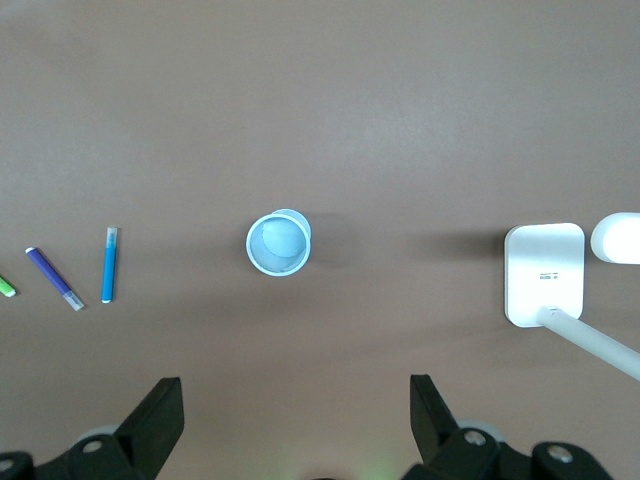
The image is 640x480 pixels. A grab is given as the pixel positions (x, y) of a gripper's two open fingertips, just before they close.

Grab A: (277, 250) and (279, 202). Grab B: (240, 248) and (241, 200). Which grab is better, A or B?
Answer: A

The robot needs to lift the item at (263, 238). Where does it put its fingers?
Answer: [[287, 276], [308, 221]]

